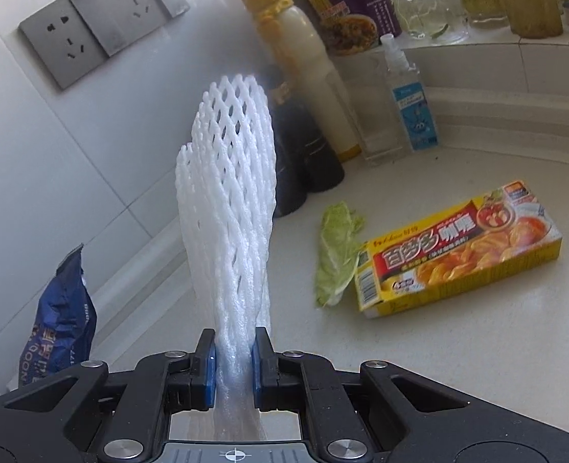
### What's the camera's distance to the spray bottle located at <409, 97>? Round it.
Roughly 37 centimetres.

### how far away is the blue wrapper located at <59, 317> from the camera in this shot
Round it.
Roughly 21 centimetres.

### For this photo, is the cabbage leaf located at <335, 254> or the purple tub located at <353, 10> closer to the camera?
The cabbage leaf.

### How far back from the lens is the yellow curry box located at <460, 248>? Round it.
Roughly 26 centimetres.

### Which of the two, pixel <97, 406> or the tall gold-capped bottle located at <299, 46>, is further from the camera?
The tall gold-capped bottle located at <299, 46>.

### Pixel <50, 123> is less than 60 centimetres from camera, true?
Yes.

